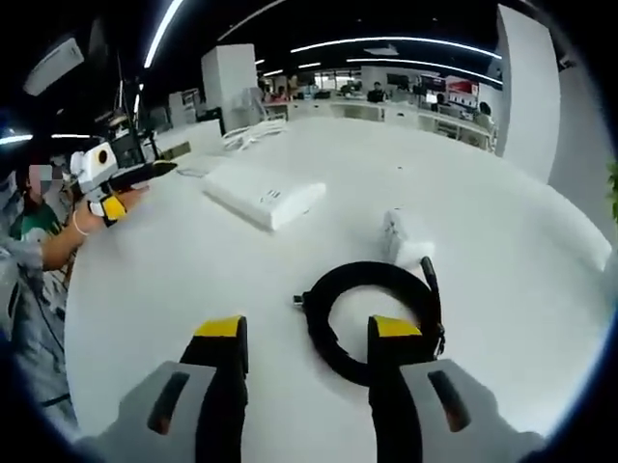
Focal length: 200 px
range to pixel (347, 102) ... 236.2 cm
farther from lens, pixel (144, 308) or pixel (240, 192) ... pixel (240, 192)
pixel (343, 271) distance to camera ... 15.6 cm
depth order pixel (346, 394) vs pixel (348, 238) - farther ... pixel (348, 238)
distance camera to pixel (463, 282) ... 14.7 cm
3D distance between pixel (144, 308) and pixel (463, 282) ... 31.2 cm
